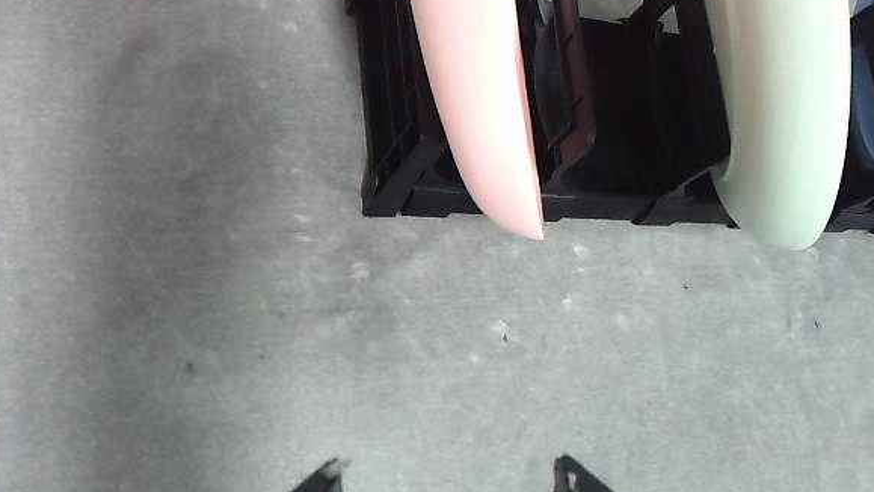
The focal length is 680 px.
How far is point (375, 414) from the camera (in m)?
0.31
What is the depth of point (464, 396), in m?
0.33
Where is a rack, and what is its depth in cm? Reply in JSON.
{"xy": [621, 121], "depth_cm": 38.2}
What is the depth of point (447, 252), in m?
0.34
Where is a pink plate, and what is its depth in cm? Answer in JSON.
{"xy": [477, 89], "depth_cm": 21.8}
